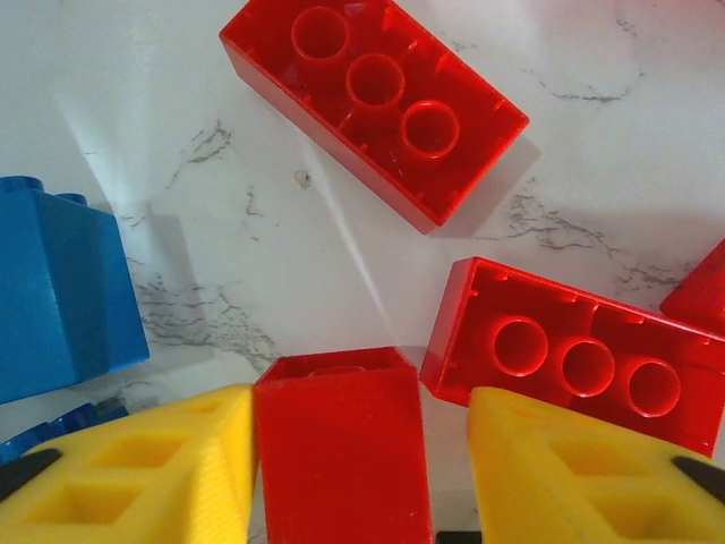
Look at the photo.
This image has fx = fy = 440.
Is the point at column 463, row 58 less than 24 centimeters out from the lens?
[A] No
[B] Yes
[B] Yes
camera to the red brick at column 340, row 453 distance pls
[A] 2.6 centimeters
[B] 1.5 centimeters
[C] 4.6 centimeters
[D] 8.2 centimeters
[D] 8.2 centimeters
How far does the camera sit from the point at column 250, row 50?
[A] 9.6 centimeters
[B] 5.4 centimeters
[A] 9.6 centimeters
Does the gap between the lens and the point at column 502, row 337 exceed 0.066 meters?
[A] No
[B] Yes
[B] Yes
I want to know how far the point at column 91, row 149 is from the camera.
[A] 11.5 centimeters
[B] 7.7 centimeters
[A] 11.5 centimeters
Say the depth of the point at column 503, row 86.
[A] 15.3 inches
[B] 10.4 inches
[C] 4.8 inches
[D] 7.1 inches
[C] 4.8 inches
